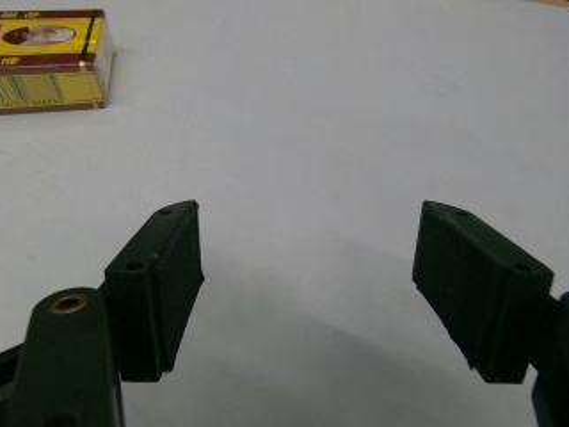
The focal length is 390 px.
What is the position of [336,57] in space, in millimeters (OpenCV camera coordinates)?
(31, -93, 232)

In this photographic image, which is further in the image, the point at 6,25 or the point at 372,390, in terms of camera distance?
the point at 6,25

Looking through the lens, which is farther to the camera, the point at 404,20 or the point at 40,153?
the point at 404,20

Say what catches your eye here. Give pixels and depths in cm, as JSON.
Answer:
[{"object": "box", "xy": [0, 61], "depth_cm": 16.4}]

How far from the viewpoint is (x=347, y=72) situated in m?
0.222

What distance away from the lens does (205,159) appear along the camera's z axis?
16.7 cm

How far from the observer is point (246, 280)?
130 millimetres

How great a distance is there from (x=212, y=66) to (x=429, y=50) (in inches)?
5.40

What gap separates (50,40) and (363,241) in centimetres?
17.1

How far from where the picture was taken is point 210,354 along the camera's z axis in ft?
0.371

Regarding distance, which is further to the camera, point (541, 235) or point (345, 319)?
point (541, 235)

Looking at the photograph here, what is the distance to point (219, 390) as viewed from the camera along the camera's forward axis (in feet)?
0.351

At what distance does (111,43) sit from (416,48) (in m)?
0.184

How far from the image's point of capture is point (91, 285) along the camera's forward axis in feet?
0.409

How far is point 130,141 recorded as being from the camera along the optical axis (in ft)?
0.562

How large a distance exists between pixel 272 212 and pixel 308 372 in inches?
2.42

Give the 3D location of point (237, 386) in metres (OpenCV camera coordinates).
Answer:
(-0.013, 0.049, 0.108)

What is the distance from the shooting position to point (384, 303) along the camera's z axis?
0.422ft
